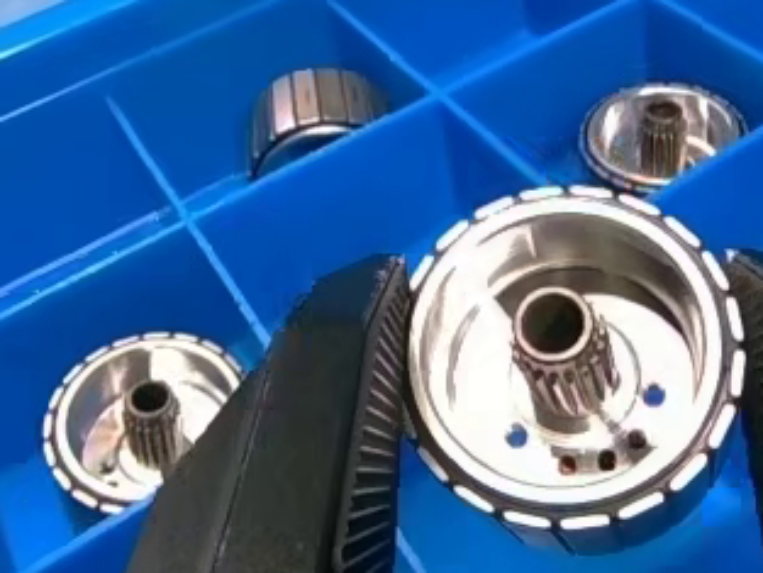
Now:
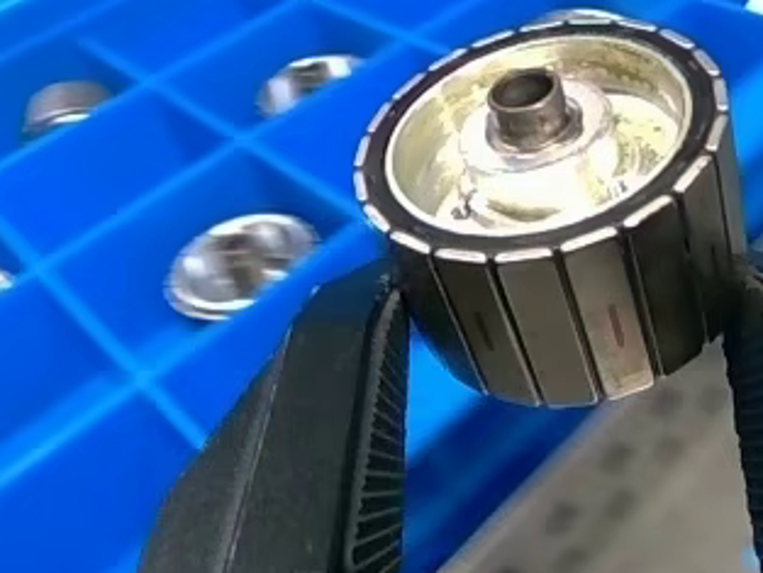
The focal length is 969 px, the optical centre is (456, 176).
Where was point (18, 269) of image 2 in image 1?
[245, 331]
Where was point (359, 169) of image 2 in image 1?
moved
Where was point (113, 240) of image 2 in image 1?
hidden
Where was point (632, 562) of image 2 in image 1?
out of view
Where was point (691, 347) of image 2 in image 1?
on the gripper
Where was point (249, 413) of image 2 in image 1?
on the gripper
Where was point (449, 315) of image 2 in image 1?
on the gripper
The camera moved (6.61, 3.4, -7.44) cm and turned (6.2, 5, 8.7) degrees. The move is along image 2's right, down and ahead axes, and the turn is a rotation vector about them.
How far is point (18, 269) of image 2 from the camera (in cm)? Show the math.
In image 1: (245, 331)
Lens distortion: small
Without the rotation = (245, 331) rotated by (-6.2, -5, -8.7) degrees = (184, 484)
Shift in y = 484 − 269 = 215 px
Pixels from centre = 484 − 176 = 308 px
Depth = (focal length × move down − pixels from centre × move ahead) ÷ shift = (969 × 3.4 − 308 × (-7.44)) ÷ 215 = (3294.6 − (-2291.52)) ÷ 215 = 5586.12 ÷ 215 = 26.0 cm
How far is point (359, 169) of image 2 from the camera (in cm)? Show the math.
In image 1: it moved, so can't triangulate
Estimated depth ≈ 9.6 cm
